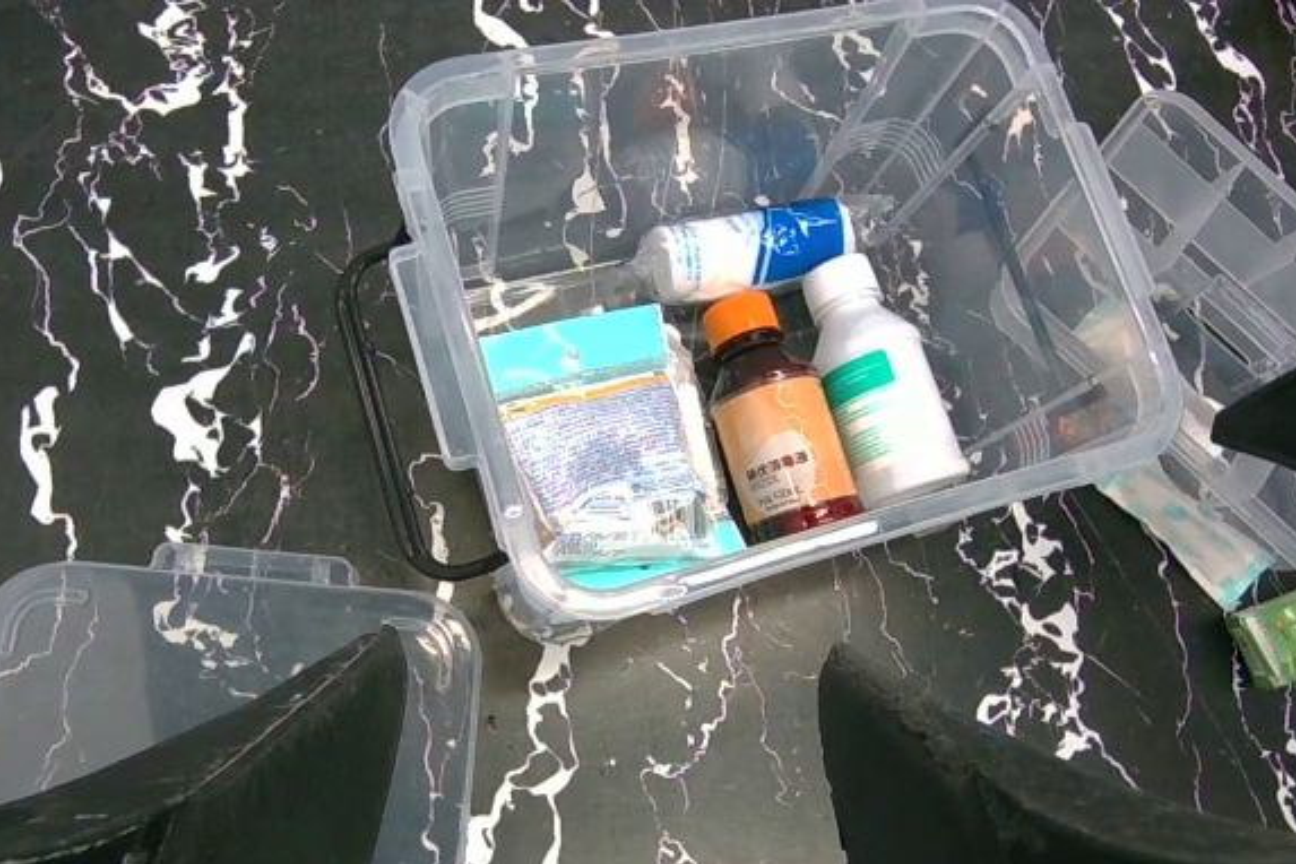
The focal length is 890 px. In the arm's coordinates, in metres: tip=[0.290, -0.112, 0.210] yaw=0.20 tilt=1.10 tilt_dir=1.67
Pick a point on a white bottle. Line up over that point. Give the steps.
White bottle: at (883, 385)
Spot straight below the gripper: (512, 709)
Error right in the picture ≈ 0.134 m
Error up in the picture ≈ 0.123 m
Picture right, in the arm's axes = (cos(yaw), sin(yaw)) = (cos(0.20), sin(0.20)) = (0.980, 0.199)
Picture up, in the arm's axes = (-sin(yaw), cos(yaw)) = (-0.199, 0.980)
Move = error right × picture right + error up × picture up = 0.134 × (0.980, 0.199) + 0.123 × (-0.199, 0.980) = (0.107, 0.147) m
New position = tip + move = (0.290, -0.112) + (0.107, 0.147) = (0.397, 0.035) m
Distance to move = √(0.107² + 0.147²) = 0.182 m
Already lined up (within 0.02 m)? 0.182 ≥ 0.02, so no
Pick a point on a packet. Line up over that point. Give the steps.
Packet: at (600, 442)
Spot straight below the gripper: (512, 709)
Error right in the picture ≈ 0.025 m
Error up in the picture ≈ 0.092 m
Picture right, in the arm's axes = (cos(yaw), sin(yaw)) = (cos(0.20), sin(0.20)) = (0.980, 0.199)
Picture up, in the arm's axes = (-sin(yaw), cos(yaw)) = (-0.199, 0.980)
Move = error right × picture right + error up × picture up = 0.025 × (0.980, 0.199) + 0.092 × (-0.199, 0.980) = (0.006, 0.095) m
New position = tip + move = (0.290, -0.112) + (0.006, 0.095) = (0.296, -0.017) m
Distance to move = √(0.006² + 0.095²) = 0.095 m
Already lined up (within 0.02 m)? 0.095 ≥ 0.02, so no
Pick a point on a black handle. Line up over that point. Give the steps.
Black handle: at (369, 408)
Spot straight below the gripper: (512, 709)
Error right in the picture ≈ -0.054 m
Error up in the picture ≈ 0.092 m
Picture right, in the arm's axes = (cos(yaw), sin(yaw)) = (cos(0.20), sin(0.20)) = (0.980, 0.199)
Picture up, in the arm's axes = (-sin(yaw), cos(yaw)) = (-0.199, 0.980)
Move = error right × picture right + error up × picture up = -0.054 × (0.980, 0.199) + 0.092 × (-0.199, 0.980) = (-0.071, 0.079) m
New position = tip + move = (0.290, -0.112) + (-0.071, 0.079) = (0.219, -0.033) m
Distance to move = √((-0.071)² + 0.079²) = 0.106 m
Already lined up (within 0.02 m)? 0.106 ≥ 0.02, so no
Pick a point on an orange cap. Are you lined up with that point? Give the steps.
Orange cap: at (740, 317)
Spot straight below the gripper: (512, 709)
Error right in the picture ≈ 0.080 m
Error up in the picture ≈ 0.150 m
Picture right, in the arm's axes = (cos(yaw), sin(yaw)) = (cos(0.20), sin(0.20)) = (0.980, 0.199)
Picture up, in the arm's axes = (-sin(yaw), cos(yaw)) = (-0.199, 0.980)
Move = error right × picture right + error up × picture up = 0.080 × (0.980, 0.199) + 0.150 × (-0.199, 0.980) = (0.049, 0.163) m
New position = tip + move = (0.290, -0.112) + (0.049, 0.163) = (0.339, 0.051) m
Distance to move = √(0.049² + 0.163²) = 0.170 m
Lined up (within 0.02 m)? 0.170 ≥ 0.02, so no
